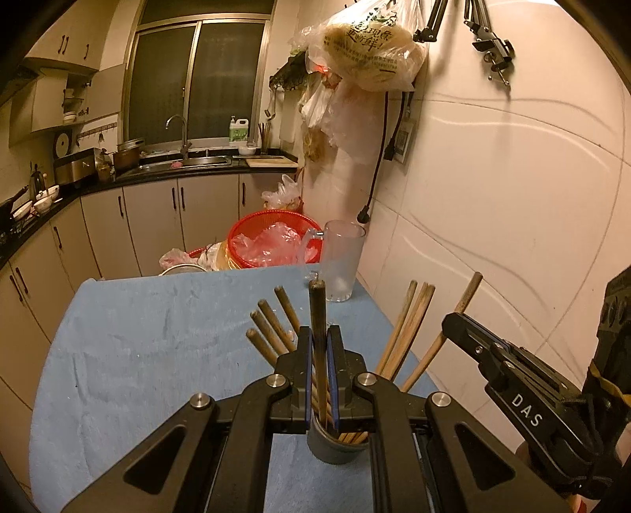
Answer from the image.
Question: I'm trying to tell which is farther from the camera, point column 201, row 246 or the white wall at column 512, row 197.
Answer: Point column 201, row 246.

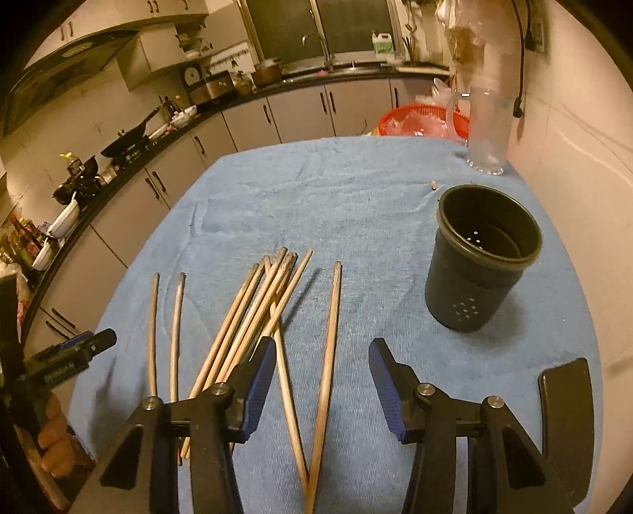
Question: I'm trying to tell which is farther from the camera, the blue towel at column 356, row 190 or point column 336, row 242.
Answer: The blue towel at column 356, row 190.

